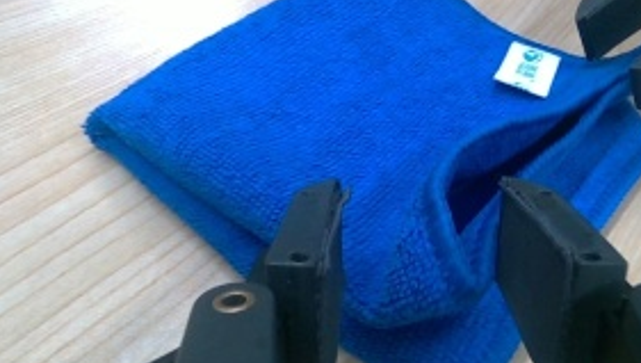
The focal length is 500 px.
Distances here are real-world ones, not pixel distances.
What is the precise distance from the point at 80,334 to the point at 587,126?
0.173 meters

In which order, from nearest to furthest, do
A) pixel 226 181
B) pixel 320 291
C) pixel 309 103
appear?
pixel 320 291 → pixel 226 181 → pixel 309 103

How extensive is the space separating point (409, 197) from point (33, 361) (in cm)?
10.9

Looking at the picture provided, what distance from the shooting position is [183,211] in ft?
0.506

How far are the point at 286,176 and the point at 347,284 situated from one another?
4.5 centimetres

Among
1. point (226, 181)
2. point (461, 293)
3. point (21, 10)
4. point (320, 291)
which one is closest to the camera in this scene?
point (320, 291)

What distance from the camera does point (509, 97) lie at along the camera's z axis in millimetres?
181

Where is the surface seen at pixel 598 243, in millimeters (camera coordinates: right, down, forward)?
(42, 9, 71)

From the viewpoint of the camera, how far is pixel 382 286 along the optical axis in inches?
4.24

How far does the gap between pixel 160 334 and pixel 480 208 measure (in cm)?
9.8

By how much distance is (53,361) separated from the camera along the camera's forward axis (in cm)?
13.2

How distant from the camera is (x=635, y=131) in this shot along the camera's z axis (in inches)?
7.06

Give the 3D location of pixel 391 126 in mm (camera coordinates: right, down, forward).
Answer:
(24, -19, 168)

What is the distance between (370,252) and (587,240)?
6.0 cm

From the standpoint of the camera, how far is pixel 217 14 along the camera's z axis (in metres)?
0.226

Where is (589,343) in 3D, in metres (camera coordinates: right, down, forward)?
(0.040, 0.024, 0.069)

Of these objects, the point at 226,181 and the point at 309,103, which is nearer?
the point at 226,181

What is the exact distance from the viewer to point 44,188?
6.54 inches

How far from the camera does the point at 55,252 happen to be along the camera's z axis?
152 mm

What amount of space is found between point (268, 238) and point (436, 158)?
0.063 m

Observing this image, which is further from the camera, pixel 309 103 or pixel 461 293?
pixel 309 103

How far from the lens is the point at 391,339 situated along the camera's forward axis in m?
0.119
